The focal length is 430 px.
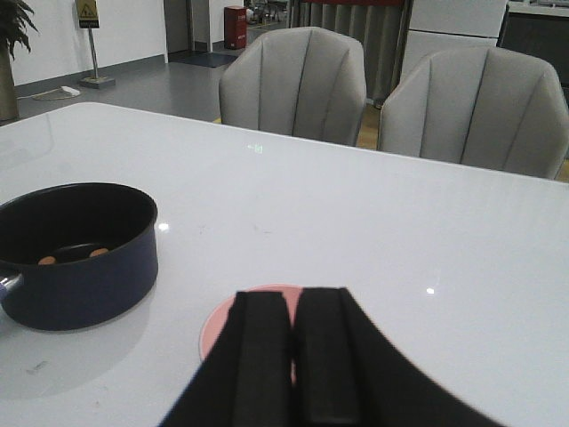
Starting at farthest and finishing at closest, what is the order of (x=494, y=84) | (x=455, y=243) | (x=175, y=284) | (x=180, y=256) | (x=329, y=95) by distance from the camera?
(x=329, y=95) → (x=494, y=84) → (x=455, y=243) → (x=180, y=256) → (x=175, y=284)

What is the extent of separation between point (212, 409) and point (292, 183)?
0.693 meters

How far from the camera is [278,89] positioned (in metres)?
1.261

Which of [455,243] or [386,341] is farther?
[455,243]

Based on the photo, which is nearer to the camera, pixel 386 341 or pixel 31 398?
pixel 386 341

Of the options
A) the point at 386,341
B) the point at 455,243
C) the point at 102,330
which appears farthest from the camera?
the point at 455,243

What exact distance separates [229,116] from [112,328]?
884 millimetres

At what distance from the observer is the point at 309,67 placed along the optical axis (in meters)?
1.236

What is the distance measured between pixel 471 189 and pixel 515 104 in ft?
1.458

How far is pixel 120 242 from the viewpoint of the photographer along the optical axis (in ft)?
1.802

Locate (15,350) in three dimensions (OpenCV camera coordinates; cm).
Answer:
(-26.1, 14.0, 42.0)

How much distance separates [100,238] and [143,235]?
142 mm

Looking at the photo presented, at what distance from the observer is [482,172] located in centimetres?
81.9

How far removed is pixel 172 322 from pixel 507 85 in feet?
3.229

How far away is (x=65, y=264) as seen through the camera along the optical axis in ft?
1.302

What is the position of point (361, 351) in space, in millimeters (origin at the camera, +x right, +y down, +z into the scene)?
(14, 29, 84)

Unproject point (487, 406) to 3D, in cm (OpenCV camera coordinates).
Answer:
(17.2, 17.5, 38.0)

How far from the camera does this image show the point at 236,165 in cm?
82.0

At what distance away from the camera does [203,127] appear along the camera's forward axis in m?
1.008

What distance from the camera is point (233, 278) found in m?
0.522

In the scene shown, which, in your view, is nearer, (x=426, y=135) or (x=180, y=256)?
(x=180, y=256)

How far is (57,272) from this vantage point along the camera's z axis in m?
0.397

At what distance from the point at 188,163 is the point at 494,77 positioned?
0.779m
